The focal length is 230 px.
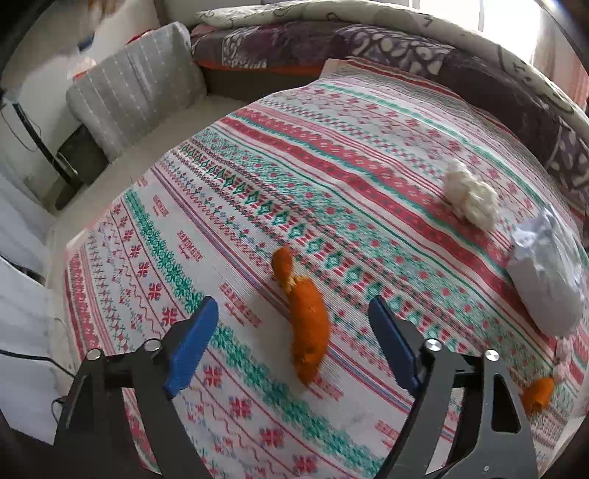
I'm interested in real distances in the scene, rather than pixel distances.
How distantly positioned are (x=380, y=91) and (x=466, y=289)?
30.1cm

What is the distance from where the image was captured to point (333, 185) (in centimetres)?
19.3

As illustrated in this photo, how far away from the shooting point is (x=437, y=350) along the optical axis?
2.49 inches

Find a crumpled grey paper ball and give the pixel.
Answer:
(544, 273)

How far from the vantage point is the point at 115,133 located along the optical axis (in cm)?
77.3

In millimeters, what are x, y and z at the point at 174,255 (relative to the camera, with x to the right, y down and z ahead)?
(-105, 12, 179)

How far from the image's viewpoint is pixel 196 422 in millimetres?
110

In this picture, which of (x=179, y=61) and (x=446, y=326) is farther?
(x=179, y=61)

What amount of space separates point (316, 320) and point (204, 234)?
0.395 feet

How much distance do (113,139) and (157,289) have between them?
3.780 ft

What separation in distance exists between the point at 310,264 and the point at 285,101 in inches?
9.97

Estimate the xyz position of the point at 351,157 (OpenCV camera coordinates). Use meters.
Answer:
(0.056, -0.082, 0.210)

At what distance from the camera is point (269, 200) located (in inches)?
7.66

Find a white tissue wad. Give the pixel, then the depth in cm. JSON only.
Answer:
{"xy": [469, 199], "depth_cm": 14.3}

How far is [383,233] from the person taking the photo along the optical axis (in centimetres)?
16.7

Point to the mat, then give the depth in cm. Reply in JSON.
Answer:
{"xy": [257, 147], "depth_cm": 23.6}

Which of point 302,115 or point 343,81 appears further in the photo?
point 343,81

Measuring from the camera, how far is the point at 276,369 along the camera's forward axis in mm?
128

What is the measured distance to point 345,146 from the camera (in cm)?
22.0

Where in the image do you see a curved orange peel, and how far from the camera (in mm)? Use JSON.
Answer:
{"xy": [307, 324], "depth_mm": 124}

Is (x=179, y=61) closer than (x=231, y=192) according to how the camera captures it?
No
